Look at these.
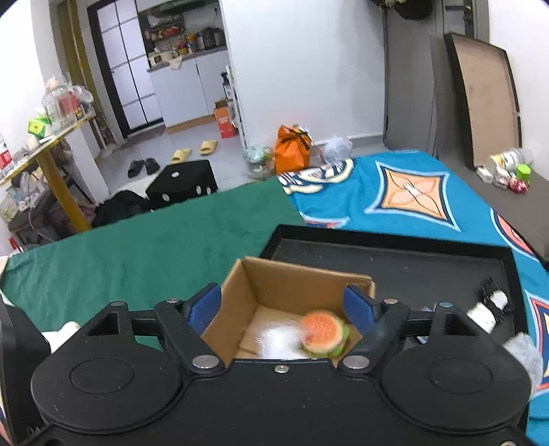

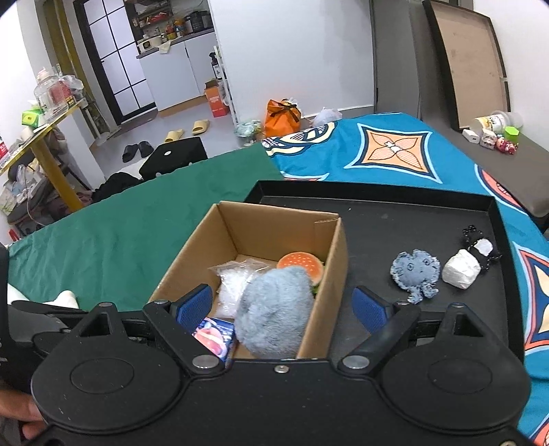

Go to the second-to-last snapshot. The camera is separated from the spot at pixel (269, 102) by 1.3 metres.
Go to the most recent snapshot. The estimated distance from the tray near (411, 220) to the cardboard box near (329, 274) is 0.2 metres.
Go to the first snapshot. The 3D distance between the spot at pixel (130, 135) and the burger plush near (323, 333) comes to 3.3 metres.
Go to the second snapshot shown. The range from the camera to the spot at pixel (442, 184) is 0.4 metres.
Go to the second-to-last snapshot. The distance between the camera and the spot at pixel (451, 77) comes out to 0.5 metres.
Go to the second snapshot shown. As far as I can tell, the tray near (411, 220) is 0.3 metres from the camera.
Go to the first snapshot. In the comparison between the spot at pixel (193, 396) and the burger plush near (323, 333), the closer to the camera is the spot at pixel (193, 396).
